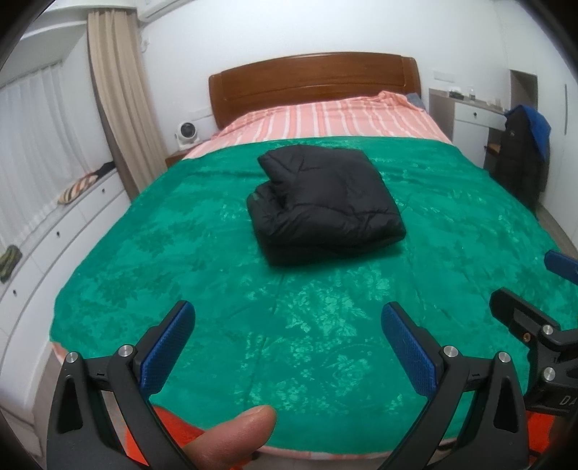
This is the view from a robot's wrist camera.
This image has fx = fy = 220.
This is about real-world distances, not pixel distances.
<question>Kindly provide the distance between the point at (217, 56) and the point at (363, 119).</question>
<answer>1422 millimetres</answer>
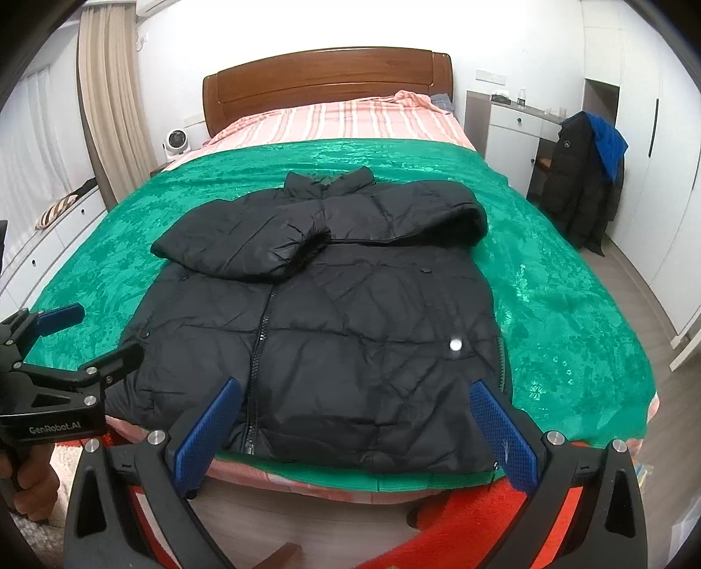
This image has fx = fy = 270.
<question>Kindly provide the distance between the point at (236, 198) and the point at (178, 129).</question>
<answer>1965 millimetres</answer>
